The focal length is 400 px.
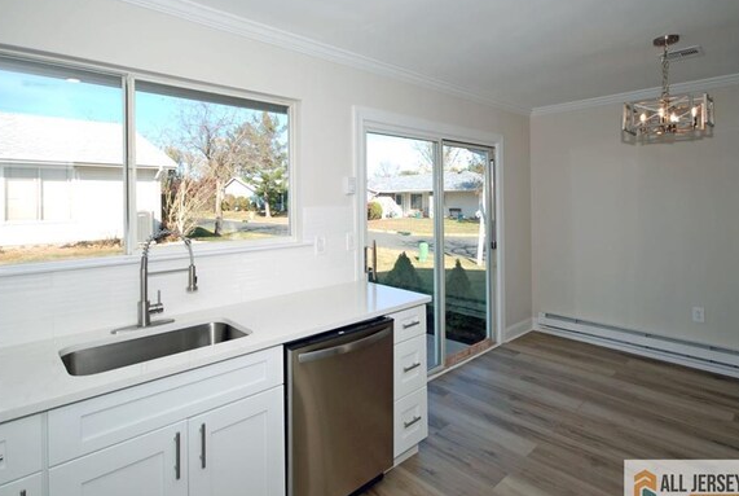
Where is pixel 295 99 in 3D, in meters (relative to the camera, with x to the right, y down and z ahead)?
(-0.45, -0.91, 2.42)

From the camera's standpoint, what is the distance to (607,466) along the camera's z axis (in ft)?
7.33

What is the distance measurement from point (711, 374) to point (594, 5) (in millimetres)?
3204

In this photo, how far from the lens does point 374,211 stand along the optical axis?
2958mm

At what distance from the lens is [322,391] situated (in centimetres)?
182

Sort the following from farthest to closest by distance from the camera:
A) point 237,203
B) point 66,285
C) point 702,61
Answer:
1. point 702,61
2. point 237,203
3. point 66,285

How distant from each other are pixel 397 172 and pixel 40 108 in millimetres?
2157

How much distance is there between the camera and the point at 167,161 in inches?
80.5

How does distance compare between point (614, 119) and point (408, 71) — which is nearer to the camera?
point (408, 71)

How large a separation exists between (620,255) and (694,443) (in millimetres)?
1907

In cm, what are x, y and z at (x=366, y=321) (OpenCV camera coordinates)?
(-1, 38, 207)

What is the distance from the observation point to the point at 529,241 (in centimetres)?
448

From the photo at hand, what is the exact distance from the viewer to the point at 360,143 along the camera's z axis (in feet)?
9.01

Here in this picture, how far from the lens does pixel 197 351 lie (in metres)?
1.53

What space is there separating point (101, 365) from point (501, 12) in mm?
2574

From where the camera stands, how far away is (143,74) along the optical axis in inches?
75.7

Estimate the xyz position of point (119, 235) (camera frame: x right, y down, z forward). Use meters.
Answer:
(-1.19, -0.06, 1.92)

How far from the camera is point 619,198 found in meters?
3.85

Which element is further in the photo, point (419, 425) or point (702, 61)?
point (702, 61)

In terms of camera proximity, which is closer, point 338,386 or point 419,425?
point 338,386

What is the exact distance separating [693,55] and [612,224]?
5.45 ft

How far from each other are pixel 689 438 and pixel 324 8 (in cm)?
332

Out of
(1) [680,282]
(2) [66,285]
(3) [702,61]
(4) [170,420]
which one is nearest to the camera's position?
(4) [170,420]
